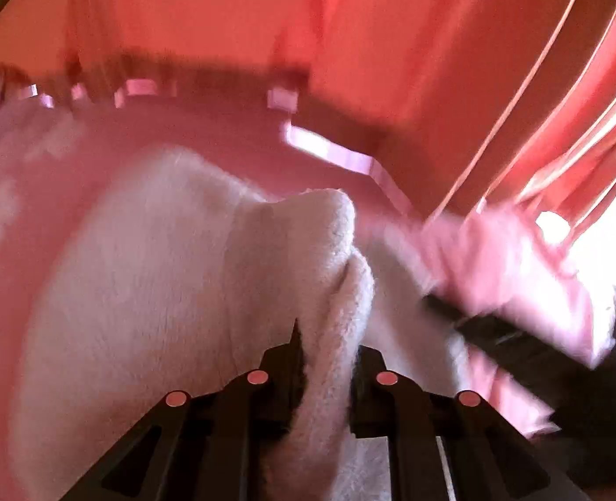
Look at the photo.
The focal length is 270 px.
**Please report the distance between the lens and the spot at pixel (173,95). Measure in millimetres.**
~323 mm.

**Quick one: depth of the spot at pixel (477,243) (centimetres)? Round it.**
~37 cm.

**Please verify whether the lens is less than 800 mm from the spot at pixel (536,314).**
Yes.

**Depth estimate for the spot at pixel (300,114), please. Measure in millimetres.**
~347 mm.

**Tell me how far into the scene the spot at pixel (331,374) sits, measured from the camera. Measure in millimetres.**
~82 mm.

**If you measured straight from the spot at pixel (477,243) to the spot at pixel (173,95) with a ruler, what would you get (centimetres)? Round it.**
~52 cm.

